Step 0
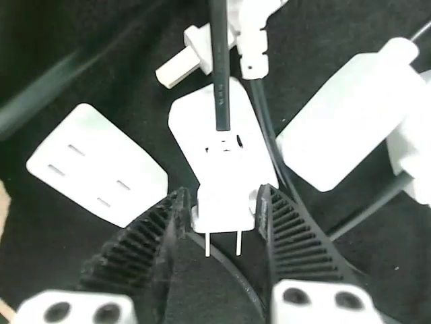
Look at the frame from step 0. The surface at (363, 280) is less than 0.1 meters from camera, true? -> no
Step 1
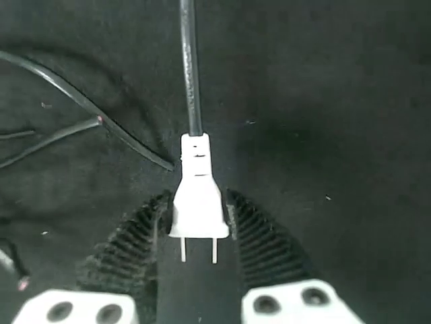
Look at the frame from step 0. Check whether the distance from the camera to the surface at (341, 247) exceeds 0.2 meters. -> no
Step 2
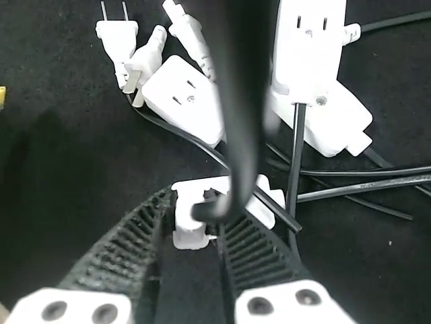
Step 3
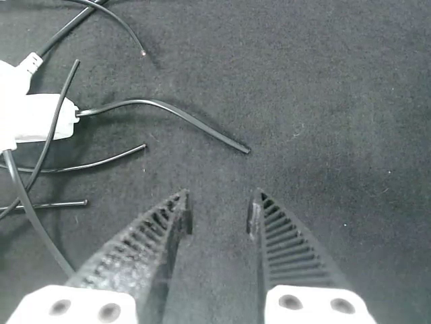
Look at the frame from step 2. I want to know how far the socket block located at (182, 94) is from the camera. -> The camera is 0.165 meters from the socket block located at (182, 94).
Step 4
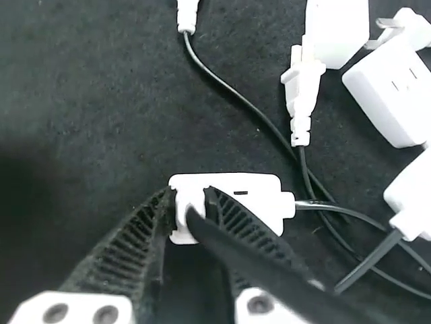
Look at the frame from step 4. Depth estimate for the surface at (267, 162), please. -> About 0.154 meters.
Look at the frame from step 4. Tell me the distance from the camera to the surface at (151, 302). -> Roughly 0.085 meters from the viewpoint.
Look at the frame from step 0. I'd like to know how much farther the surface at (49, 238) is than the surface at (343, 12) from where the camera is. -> Around 0.038 meters deeper.
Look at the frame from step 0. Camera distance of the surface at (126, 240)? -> 0.096 meters from the camera.
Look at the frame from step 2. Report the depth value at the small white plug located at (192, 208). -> Roughly 0.121 meters.
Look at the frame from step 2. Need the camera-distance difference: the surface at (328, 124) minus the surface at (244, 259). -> The surface at (328, 124) sits 0.063 meters further back.
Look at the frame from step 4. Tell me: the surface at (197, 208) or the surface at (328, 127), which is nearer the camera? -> It's the surface at (197, 208).
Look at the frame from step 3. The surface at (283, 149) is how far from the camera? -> Looks like 0.200 meters.
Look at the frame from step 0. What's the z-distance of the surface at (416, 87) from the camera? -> The camera is 0.109 meters from the surface at (416, 87).
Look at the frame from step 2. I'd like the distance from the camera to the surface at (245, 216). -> It's about 0.112 meters away.
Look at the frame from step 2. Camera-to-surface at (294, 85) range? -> 0.153 meters or so.
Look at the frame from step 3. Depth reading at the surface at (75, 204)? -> Close to 0.211 meters.
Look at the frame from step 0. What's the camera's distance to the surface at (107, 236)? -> Somewhere near 0.154 meters.
